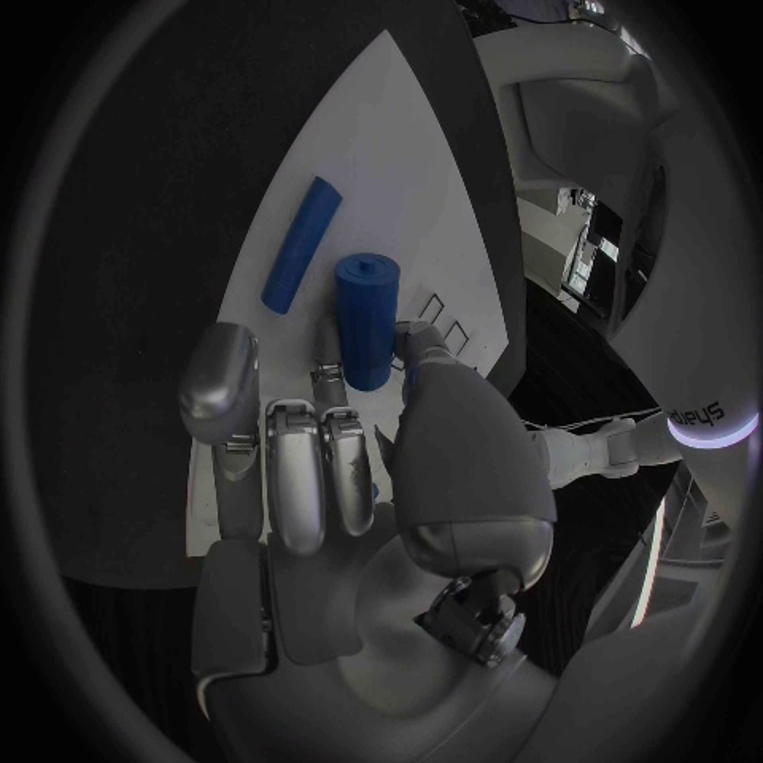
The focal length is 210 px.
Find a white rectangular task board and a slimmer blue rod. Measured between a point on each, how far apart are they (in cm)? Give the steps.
White rectangular task board: pixel (382, 143), depth ≈ 8.2 cm
Slimmer blue rod: pixel (301, 242), depth ≈ 7.7 cm
Offset across the image ≈ 6.0 cm
Depth offset = 8.2 - 7.7 = 0.5 cm
Distance = √(offset across the image² + depth offset²) = √(6.0² + 0.5²) = 6.0 cm
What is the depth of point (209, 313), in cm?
8.4
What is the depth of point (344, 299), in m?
0.10
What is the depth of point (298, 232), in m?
0.08
